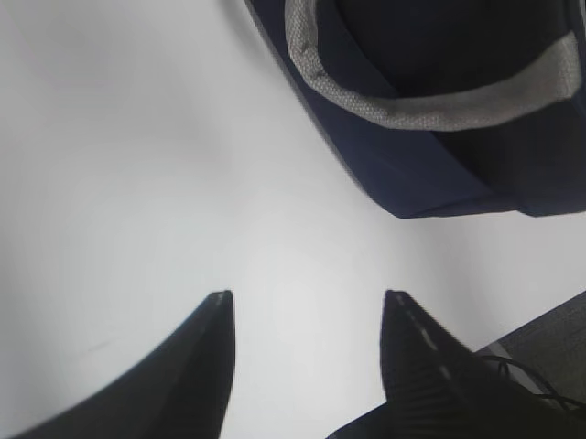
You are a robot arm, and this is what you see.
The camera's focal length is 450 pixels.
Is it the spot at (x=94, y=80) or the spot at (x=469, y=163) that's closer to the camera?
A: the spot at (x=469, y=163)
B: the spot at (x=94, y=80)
A: the spot at (x=469, y=163)

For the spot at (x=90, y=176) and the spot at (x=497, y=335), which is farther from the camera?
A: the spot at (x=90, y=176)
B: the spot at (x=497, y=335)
B: the spot at (x=497, y=335)

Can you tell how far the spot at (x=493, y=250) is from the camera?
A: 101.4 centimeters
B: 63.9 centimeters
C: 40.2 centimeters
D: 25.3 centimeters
C: 40.2 centimeters

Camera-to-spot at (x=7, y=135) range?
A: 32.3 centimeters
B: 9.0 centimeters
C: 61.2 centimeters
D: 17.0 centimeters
A: 32.3 centimeters

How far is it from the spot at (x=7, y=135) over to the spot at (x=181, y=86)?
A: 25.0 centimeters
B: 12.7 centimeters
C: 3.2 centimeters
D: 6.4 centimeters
B: 12.7 centimeters

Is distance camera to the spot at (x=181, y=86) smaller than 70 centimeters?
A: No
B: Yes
B: Yes

